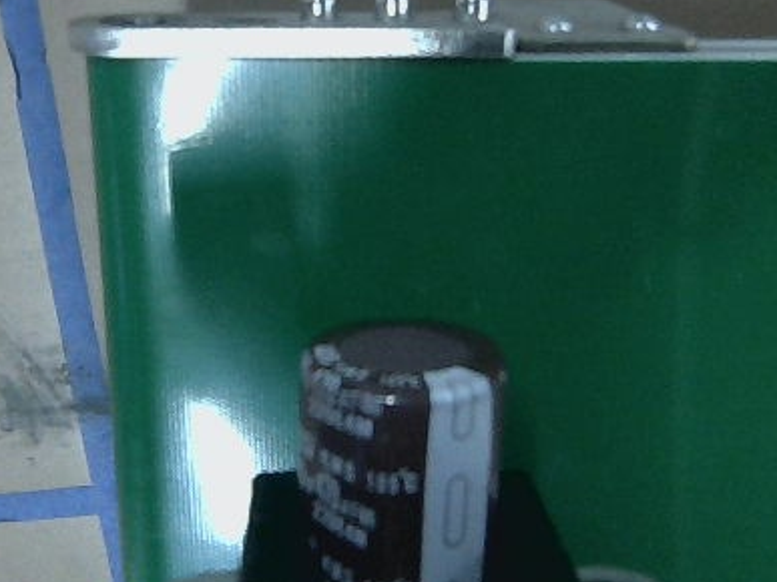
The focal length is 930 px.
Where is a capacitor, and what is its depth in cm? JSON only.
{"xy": [402, 398], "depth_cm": 13.1}
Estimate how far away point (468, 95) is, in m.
0.170
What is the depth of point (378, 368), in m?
0.135
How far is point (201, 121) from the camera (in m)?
0.173
